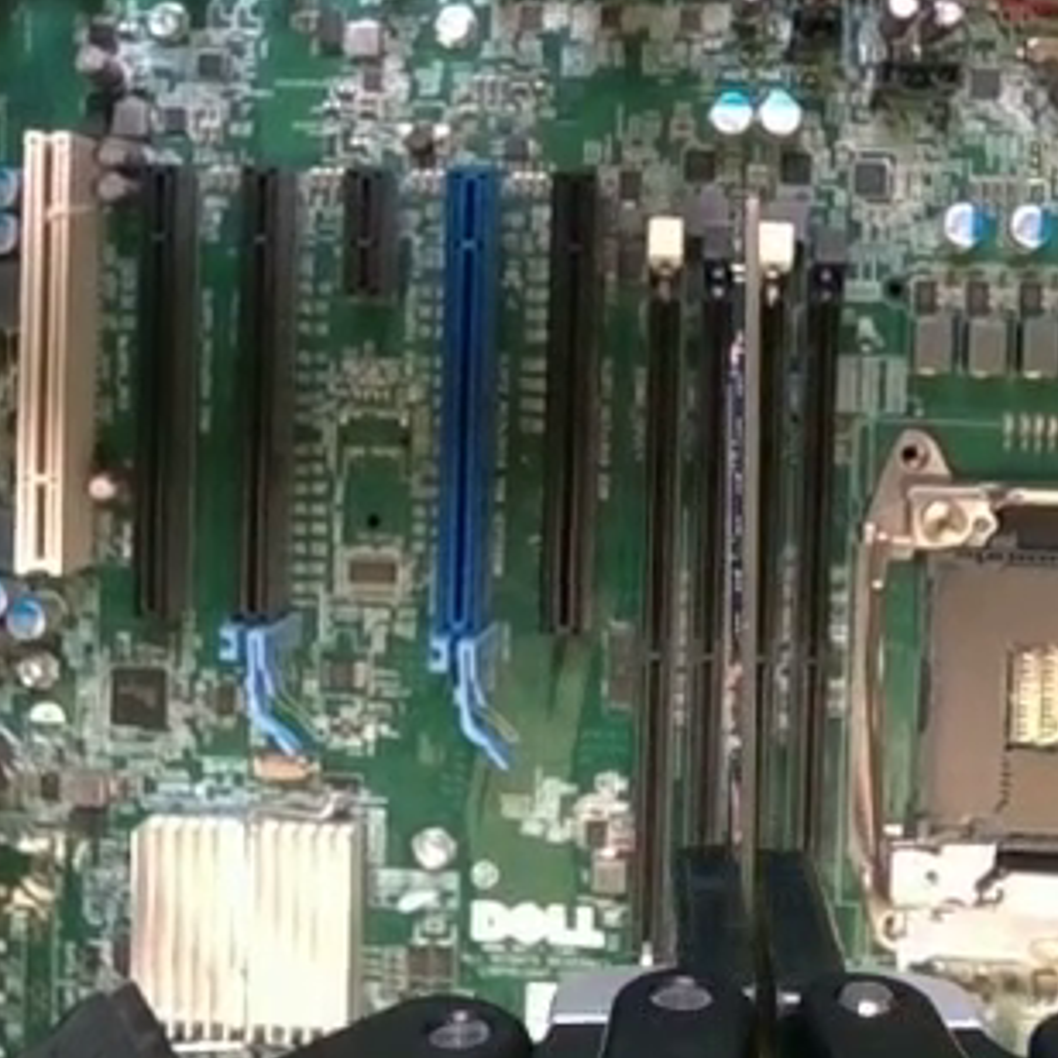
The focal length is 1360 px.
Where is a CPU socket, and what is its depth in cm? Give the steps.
Pixel: (1052, 688)
Edges: (1039, 934), (1055, 484)
Apparent span = √((1055 - 1039)² + (934 - 484)²) = 450 px
True span ≈ 8.7 cm
Distance = focal length × true span / apparent span = 1360 × 8.7 / 450 = 26.3 cm
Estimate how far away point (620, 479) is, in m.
0.27
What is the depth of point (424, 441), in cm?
27.3
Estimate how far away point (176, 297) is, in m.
0.27
